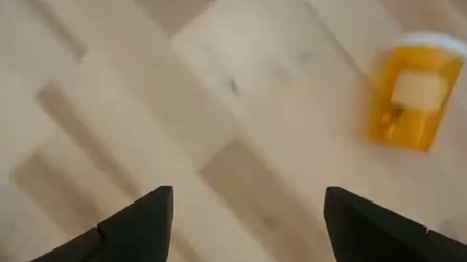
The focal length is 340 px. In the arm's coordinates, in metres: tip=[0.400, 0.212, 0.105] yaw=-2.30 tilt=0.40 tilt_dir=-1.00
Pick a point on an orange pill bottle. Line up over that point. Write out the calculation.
Orange pill bottle: at (429, 55)
Spot straight below the gripper: (214, 173)
Gap right in the image ≈ 0.122 m
Gap up in the image ≈ 0.071 m
Image right, in the arm's axes = (cos(yaw), sin(yaw)) = (cos(-2.30), sin(-2.30)) = (-0.666, -0.746)
Image up, in the arm's axes = (-sin(yaw), cos(yaw)) = (0.746, -0.666)
Move = gap right × image right + gap up × image up = 0.122 × (-0.666, -0.746) + 0.071 × (0.746, -0.666) = (-0.028, -0.138) m
Goal = tip + move = (0.400, 0.212) + (-0.028, -0.138) = (0.372, 0.074) m
Length of the move = √((-0.028)² + (-0.138)²) = 0.141 m
Lined up before the move (within 0.02 m)? 0.141 ≥ 0.02, so no
